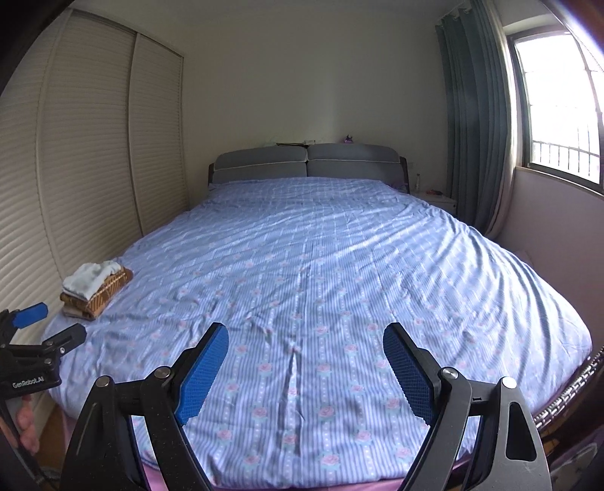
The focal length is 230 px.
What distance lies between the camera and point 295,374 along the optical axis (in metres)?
0.361

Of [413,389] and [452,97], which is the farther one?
[452,97]

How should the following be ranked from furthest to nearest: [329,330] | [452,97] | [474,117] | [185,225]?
[452,97]
[474,117]
[185,225]
[329,330]

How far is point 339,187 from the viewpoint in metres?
1.651

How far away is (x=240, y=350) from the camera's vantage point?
40.9cm

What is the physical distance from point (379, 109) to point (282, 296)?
2.327 metres

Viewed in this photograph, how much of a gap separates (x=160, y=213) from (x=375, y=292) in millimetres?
2119

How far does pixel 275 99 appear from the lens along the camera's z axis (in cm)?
196.7

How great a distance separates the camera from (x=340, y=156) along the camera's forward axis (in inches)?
77.73

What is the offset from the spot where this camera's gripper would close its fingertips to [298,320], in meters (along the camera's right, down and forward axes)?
(-0.016, 0.089, 0.347)

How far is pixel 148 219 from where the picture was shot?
1.698 metres

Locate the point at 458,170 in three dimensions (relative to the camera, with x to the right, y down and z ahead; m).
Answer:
(1.540, -0.897, 1.851)

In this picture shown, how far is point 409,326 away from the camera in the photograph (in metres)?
0.437

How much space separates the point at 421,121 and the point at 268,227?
2.193 metres

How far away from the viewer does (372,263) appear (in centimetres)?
66.1

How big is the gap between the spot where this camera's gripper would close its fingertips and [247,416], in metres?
0.274

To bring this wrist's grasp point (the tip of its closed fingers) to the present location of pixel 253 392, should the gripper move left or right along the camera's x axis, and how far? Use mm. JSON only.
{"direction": "left", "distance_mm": 85}

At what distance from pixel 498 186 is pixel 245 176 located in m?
2.165

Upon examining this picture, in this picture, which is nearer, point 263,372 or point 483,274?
point 263,372

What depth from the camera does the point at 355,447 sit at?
0.235 metres

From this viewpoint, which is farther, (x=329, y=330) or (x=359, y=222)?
(x=359, y=222)

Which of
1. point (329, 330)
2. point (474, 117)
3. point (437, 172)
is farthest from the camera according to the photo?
point (437, 172)

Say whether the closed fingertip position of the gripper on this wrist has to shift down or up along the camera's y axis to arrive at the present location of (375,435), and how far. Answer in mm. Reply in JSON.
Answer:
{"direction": "down", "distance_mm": 214}

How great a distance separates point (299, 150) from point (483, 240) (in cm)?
176.1

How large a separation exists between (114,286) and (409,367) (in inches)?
31.01

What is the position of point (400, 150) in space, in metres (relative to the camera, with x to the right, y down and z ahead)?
(1.005, -1.155, 2.130)

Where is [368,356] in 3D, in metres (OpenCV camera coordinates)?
(0.115, 0.175, 0.389)
